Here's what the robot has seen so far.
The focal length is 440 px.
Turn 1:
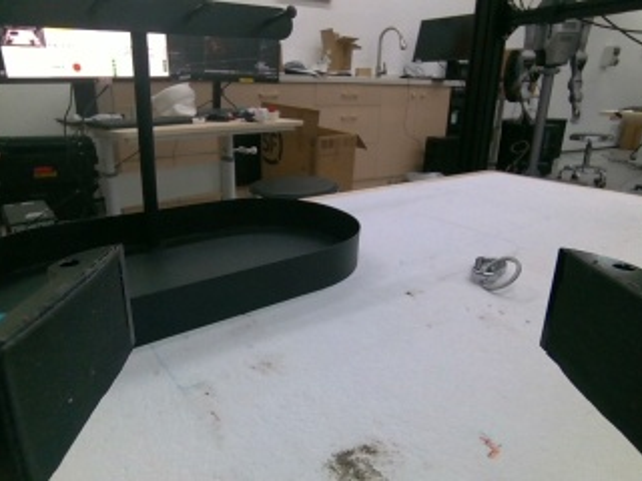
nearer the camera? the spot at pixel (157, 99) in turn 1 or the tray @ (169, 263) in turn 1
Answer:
the tray @ (169, 263) in turn 1
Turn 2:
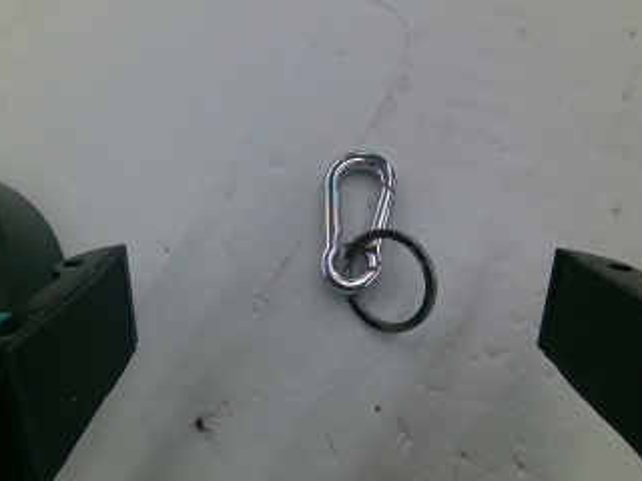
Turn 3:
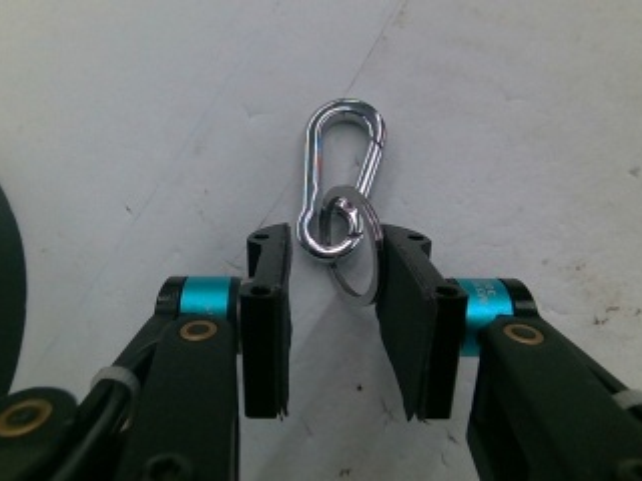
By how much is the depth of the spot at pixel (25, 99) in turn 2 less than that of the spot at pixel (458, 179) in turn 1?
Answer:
536 millimeters
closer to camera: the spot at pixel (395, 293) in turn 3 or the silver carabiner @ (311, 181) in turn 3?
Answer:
the spot at pixel (395, 293) in turn 3
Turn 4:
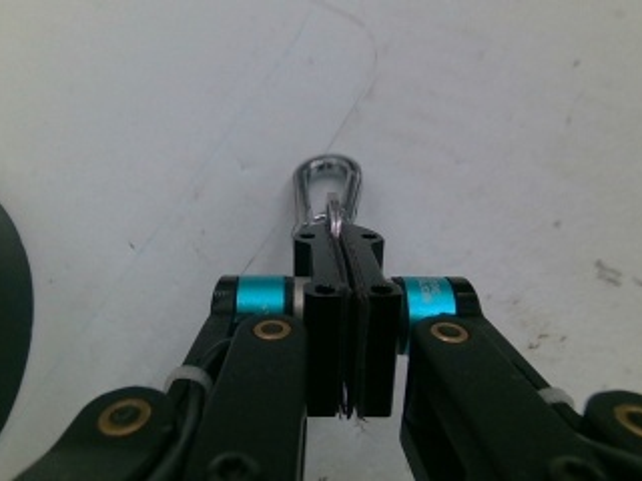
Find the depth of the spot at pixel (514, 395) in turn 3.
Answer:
62 millimeters
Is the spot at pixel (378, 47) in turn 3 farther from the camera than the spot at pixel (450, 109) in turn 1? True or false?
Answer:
false
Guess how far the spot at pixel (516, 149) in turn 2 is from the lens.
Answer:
149 millimeters
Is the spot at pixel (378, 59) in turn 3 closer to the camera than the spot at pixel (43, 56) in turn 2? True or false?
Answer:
true
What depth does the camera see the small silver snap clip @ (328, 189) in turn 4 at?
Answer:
155 millimeters
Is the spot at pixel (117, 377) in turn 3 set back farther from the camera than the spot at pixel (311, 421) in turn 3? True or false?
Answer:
false
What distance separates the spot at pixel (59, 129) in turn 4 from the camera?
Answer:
164 millimeters
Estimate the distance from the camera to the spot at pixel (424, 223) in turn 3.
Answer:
123 millimeters
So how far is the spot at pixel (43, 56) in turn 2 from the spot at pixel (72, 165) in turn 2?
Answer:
63 millimeters
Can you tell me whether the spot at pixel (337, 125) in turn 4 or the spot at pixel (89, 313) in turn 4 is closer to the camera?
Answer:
the spot at pixel (89, 313) in turn 4
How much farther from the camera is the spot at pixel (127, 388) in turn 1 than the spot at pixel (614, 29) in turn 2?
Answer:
39 millimeters
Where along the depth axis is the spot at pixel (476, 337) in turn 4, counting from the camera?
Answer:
72 millimeters
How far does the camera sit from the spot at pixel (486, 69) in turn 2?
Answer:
161 millimeters
